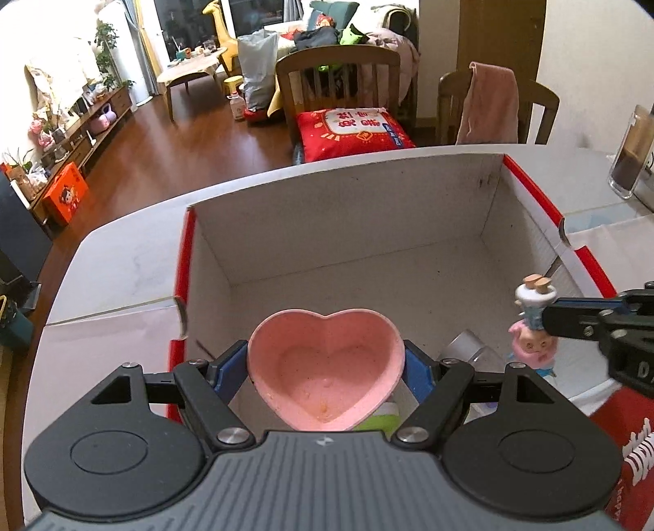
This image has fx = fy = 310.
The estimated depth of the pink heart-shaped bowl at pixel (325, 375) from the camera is 14.5 cm.
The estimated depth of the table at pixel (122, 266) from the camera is 33.1 cm.
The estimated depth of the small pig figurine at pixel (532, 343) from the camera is 15.2 cm.
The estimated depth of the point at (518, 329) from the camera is 16.3 cm.
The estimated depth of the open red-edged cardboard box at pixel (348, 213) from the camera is 24.8 cm.
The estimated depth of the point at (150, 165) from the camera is 200.0 cm.
